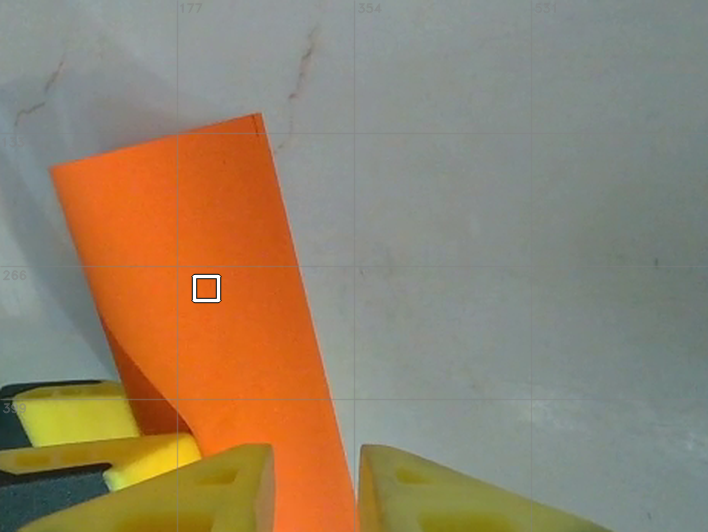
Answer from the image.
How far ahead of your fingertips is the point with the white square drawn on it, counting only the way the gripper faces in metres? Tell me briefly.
0.091 m forward.
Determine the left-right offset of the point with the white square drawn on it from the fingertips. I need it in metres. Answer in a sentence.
That's 0.033 m to the left.
